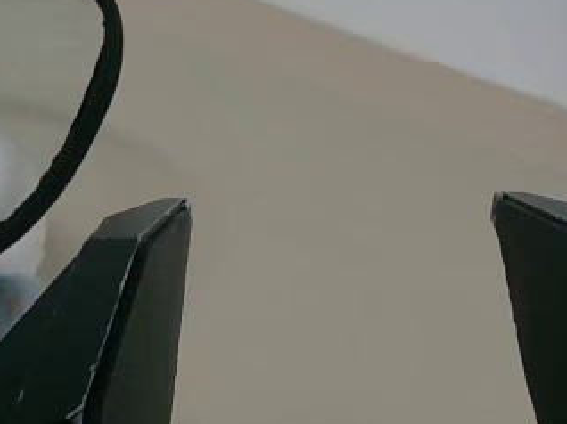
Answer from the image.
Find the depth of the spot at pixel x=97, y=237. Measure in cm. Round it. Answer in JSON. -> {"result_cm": 8}
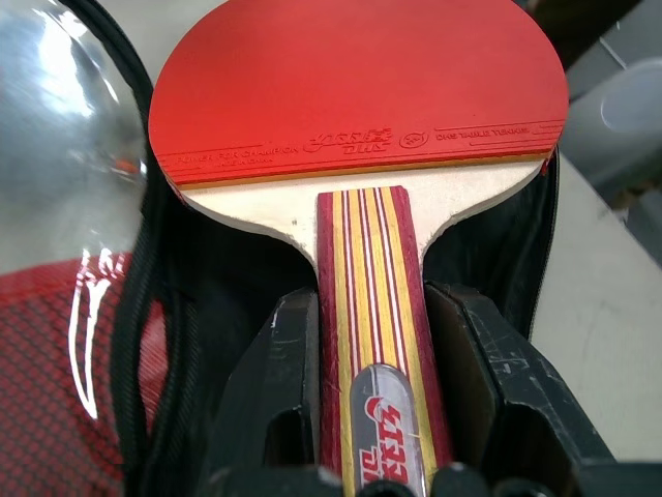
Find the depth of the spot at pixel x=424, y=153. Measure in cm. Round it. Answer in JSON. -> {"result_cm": 11}
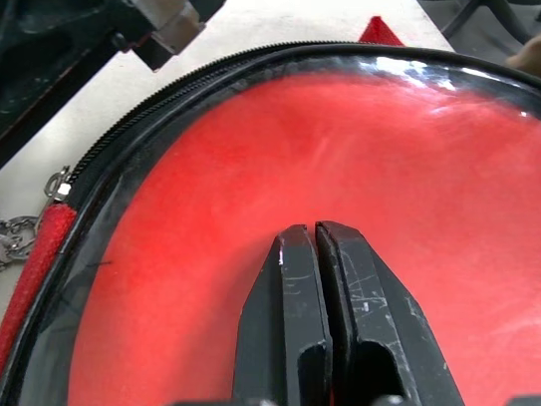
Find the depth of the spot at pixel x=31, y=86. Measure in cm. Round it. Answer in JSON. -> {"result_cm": 7}
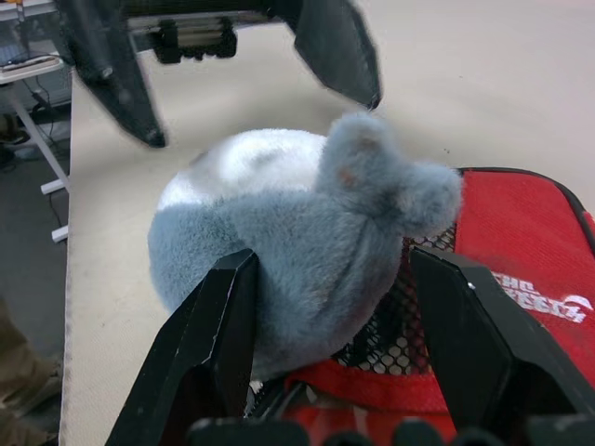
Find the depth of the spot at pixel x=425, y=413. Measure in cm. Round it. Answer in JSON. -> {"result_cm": 10}
